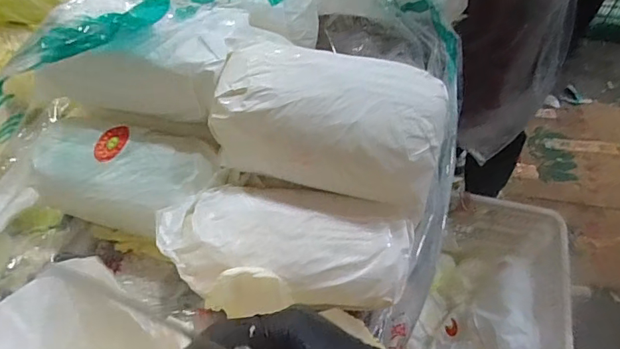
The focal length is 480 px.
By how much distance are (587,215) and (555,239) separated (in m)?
0.486

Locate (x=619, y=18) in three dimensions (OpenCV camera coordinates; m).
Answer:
(1.337, -0.672, 2.073)

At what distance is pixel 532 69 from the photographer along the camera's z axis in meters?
0.867

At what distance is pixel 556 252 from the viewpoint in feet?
3.818

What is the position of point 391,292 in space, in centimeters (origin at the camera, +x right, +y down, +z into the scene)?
(7.4, 10.8, 43.8)

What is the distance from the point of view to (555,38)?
81.8 centimetres

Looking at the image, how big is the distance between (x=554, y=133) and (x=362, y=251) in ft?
5.043

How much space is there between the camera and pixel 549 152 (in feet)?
5.601

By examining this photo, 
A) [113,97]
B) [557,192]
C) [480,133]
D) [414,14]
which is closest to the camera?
[113,97]

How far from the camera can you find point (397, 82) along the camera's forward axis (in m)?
0.426

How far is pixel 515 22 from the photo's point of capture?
2.728 feet

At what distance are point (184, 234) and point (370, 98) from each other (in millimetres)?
206

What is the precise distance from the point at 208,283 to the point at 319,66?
0.218 meters

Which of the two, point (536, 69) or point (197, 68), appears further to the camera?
point (536, 69)

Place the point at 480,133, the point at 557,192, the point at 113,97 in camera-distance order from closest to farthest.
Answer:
the point at 113,97 → the point at 480,133 → the point at 557,192

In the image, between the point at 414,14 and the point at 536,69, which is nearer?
the point at 414,14

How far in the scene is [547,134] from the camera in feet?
5.501

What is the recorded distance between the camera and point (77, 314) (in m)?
0.412

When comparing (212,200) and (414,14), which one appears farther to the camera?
(414,14)

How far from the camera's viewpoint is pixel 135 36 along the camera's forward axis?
1.496 feet

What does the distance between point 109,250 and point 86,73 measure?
0.195m

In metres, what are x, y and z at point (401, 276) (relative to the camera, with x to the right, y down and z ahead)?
(0.084, 0.094, 0.444)

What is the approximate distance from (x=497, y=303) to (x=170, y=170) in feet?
2.912
